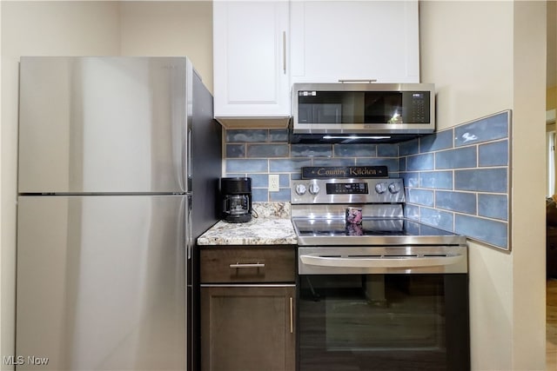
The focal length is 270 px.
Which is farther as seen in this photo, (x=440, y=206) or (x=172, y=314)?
(x=440, y=206)

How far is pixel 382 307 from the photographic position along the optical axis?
1210 mm

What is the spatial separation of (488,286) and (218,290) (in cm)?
115

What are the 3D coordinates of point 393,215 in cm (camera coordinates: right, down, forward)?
(79, 20, 184)

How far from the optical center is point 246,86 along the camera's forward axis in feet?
5.06

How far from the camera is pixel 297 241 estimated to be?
1.24 m

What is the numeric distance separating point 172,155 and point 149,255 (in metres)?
0.43

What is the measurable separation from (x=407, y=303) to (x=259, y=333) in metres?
0.69

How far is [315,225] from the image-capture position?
1.64 m

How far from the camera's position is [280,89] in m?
1.54

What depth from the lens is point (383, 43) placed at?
5.06ft

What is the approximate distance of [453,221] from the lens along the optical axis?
1.32 m

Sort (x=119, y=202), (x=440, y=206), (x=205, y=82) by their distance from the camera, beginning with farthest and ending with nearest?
(x=205, y=82) → (x=440, y=206) → (x=119, y=202)

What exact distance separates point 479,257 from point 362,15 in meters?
1.40

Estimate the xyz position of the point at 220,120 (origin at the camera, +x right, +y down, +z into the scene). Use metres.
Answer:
(-0.36, -0.40, 1.65)

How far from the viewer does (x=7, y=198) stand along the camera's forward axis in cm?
109

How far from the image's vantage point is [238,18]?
1522 mm

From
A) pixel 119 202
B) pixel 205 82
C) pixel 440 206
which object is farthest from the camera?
pixel 205 82

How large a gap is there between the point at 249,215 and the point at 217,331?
67 cm

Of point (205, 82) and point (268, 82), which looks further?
point (205, 82)

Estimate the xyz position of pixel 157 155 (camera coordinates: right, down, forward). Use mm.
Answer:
(-511, -125, 1131)

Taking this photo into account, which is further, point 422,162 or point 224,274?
point 422,162

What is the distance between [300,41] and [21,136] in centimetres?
142
